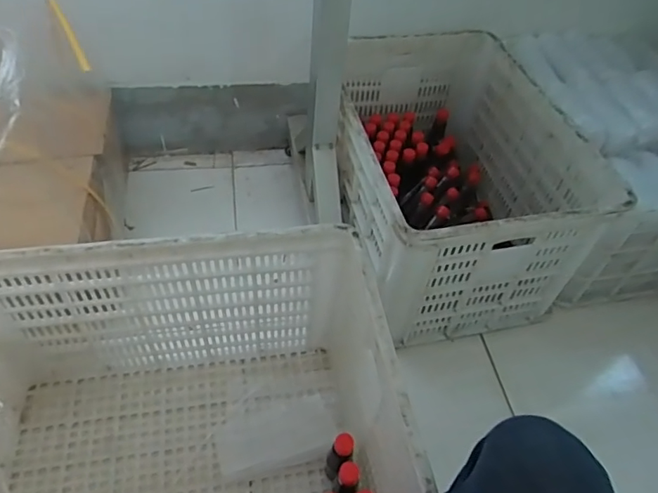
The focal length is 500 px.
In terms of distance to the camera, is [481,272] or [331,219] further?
[331,219]

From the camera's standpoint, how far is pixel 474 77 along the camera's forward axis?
48.81 inches

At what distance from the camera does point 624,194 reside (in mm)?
828

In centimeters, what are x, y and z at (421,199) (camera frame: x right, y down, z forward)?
(21.5, -11.0, 117.2)

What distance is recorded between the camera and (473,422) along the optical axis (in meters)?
0.969

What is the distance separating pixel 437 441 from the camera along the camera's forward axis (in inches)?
38.54

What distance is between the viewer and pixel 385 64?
46.55 inches

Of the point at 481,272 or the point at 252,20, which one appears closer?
the point at 481,272

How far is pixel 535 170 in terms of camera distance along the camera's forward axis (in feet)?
3.526

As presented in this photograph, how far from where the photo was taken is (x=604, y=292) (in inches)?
42.11

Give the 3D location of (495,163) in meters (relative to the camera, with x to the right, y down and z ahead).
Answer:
(0.404, -0.200, 1.221)

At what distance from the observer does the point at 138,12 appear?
1169 mm

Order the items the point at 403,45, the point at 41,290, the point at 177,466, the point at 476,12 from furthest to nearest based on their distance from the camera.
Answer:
the point at 476,12 → the point at 403,45 → the point at 177,466 → the point at 41,290

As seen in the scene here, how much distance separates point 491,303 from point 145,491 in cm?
69.8

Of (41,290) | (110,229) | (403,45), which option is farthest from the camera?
(403,45)

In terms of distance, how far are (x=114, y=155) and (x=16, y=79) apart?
30.3 cm

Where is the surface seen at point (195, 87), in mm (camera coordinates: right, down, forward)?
(-327, -389, 1232)

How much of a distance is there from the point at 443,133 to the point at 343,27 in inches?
22.21

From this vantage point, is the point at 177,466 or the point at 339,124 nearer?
the point at 177,466

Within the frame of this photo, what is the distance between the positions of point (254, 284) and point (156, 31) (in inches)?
28.92

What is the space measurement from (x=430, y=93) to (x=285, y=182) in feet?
1.410

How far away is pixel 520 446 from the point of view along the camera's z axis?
45.5cm

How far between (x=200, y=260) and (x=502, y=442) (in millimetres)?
482
